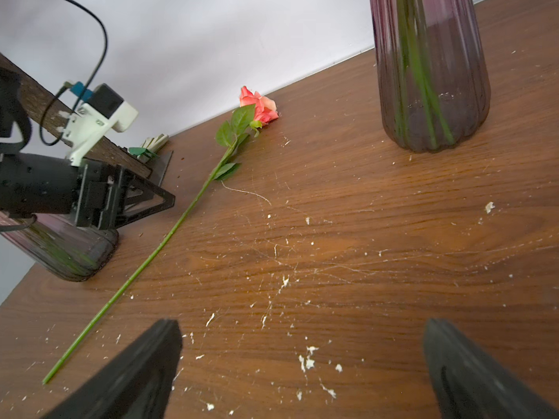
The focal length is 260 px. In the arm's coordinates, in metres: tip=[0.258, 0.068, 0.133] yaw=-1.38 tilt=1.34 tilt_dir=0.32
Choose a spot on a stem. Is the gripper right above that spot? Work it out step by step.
Stem: pixel (167, 238)
Where the gripper would land: (392, 411)
Offset right in the image ≈ -0.286 m
Offset up in the image ≈ 0.221 m
Image right, in the arm's axes = (cos(yaw), sin(yaw)) = (cos(-1.38), sin(-1.38)) = (0.190, -0.982)
Image up, in the arm's axes = (-sin(yaw), cos(yaw)) = (0.982, 0.190)
Move = offset right · image right + offset up · image up = -0.286 · (0.190, -0.982) + 0.221 · (0.982, 0.190) = (0.163, 0.323) m
Target = tip + move = (0.258, 0.068) + (0.163, 0.323) = (0.421, 0.391) m
Length of the move = √(0.163² + 0.323²) = 0.362 m
Lined up (within 0.02 m)? 0.362 ≥ 0.02, so no
